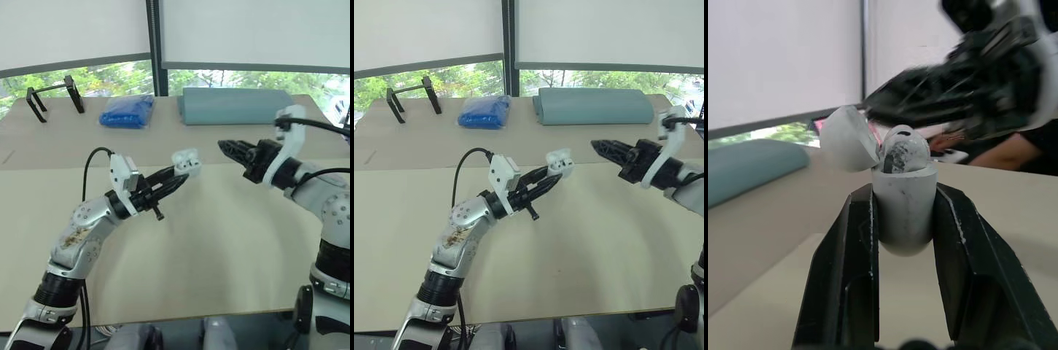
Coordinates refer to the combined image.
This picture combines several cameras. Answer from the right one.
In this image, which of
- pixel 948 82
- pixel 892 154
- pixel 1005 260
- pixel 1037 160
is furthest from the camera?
pixel 1037 160

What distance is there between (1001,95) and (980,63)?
0.073 feet

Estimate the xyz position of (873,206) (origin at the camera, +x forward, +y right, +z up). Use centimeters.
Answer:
(8.0, -0.2, -0.9)

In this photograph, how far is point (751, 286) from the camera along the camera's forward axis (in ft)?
0.899

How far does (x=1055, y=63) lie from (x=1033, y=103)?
0.078 ft

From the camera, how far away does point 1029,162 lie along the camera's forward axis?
85.7cm

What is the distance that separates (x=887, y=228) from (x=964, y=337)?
34 millimetres

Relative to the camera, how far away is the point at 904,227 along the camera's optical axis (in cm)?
8.3

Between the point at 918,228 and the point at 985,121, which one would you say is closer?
the point at 918,228

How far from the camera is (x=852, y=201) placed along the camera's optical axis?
79mm

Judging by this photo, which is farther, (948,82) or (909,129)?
(948,82)

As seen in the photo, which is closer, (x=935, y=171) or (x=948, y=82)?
(x=935, y=171)

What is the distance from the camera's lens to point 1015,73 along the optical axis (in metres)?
0.164

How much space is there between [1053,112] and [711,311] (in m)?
0.305

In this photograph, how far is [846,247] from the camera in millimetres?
64

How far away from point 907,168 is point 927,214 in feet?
0.048

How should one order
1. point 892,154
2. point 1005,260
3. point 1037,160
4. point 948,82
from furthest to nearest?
point 1037,160
point 948,82
point 892,154
point 1005,260

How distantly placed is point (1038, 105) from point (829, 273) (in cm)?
16.4

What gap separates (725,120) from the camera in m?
0.817

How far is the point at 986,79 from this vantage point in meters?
0.162

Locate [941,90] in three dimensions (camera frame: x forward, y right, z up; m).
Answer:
(0.153, 0.031, 0.045)

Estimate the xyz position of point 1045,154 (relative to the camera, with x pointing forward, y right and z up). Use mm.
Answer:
(824, 469, 60)

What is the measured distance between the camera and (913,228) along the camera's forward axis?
0.083 m
